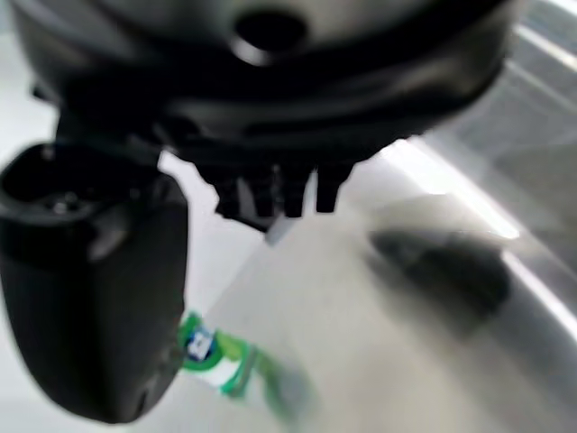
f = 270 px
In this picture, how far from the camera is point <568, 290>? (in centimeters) Estimated at 6.6 cm.
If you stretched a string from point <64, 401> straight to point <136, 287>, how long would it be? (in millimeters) That's roughly 42 mm.
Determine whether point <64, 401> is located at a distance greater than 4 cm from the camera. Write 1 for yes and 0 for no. 1
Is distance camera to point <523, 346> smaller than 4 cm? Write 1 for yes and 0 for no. 0
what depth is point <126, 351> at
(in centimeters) Maybe 6.8 cm.
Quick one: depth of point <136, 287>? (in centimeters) It's about 6.4 cm away.
